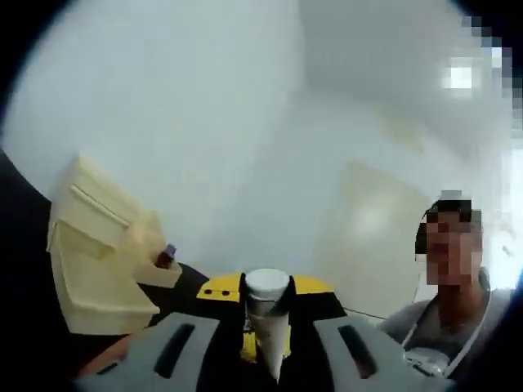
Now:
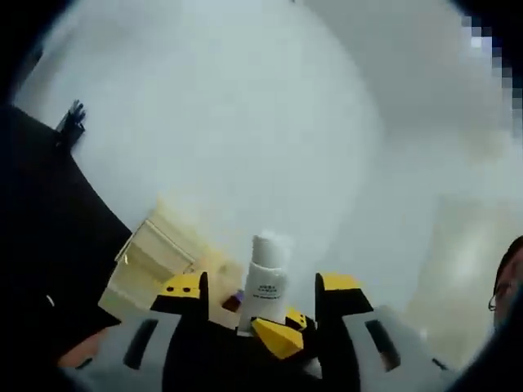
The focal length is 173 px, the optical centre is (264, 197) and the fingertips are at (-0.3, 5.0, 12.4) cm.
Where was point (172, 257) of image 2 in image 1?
[106, 225]
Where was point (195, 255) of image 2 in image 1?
[129, 215]
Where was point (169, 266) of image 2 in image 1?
[105, 236]
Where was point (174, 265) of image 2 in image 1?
[110, 234]
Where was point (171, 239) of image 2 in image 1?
[103, 205]
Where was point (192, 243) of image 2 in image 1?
[125, 202]
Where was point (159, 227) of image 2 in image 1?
[90, 193]
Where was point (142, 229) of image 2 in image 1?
[71, 198]
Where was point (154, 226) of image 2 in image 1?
[84, 194]
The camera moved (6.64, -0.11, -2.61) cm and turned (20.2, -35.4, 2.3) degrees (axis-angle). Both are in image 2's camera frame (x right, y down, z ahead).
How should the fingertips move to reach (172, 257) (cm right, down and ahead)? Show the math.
In image 1: (106, 225)
Lens distortion: too large to triangulate
Depth ≈ 28.2 cm
Right of the camera ≈ -17.6 cm
Down from the camera ≈ 11.6 cm
From the fingertips = (right, down, depth) − fingertips = (-17.6, 11.6, 28.2) − (-0.3, 5.0, 12.4) = (-17.3, 6.6, 15.8) cm
Between the fingers? no
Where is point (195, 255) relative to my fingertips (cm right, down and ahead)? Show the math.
In image 1: (129, 215)
Lens distortion: too large to triangulate
Depth ≈ 30.5 cm
Right of the camera ≈ -13.4 cm
Down from the camera ≈ 11.3 cm
From the fingertips = (right, down, depth) − fingertips = (-13.4, 11.3, 30.5) − (-0.3, 5.0, 12.4) = (-13.1, 6.3, 18.1) cm
Between the fingers? no
